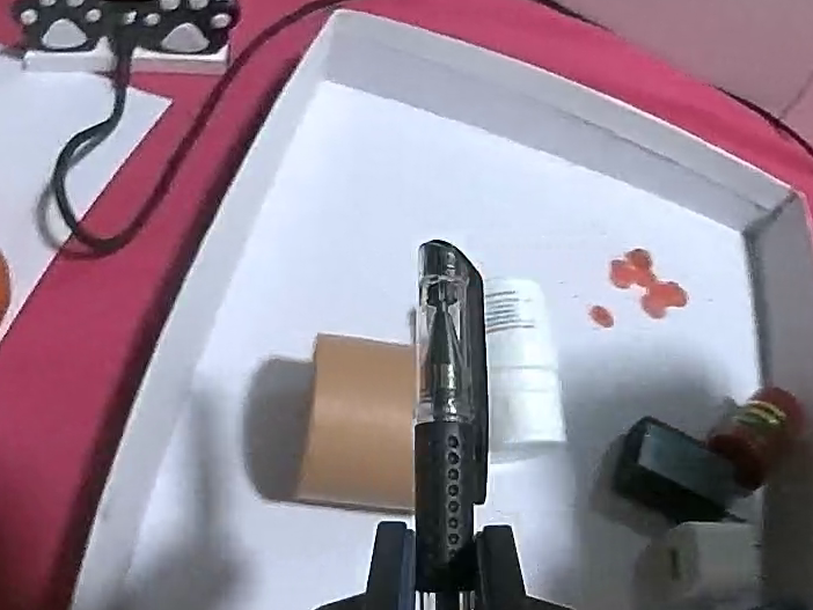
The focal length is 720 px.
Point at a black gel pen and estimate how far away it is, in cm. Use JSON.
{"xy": [448, 432], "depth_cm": 12.4}
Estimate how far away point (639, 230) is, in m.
0.334
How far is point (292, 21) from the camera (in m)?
0.337
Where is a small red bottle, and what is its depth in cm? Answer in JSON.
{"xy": [761, 426], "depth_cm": 26.8}
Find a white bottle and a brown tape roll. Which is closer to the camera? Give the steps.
White bottle: at (524, 362), depth ≈ 23.7 cm
Brown tape roll: at (361, 432), depth ≈ 19.9 cm
Comparison: 19.9 < 23.7
Closer: brown tape roll
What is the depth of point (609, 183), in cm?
34.3
